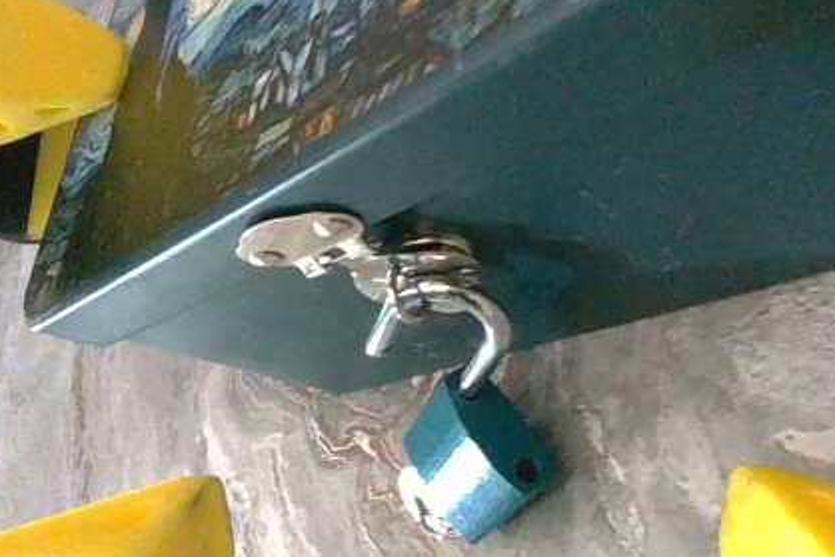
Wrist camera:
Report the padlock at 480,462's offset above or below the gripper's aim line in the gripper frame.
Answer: The gripper should go 0.9 inches down.
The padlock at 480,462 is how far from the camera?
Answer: 5.2 inches or so.
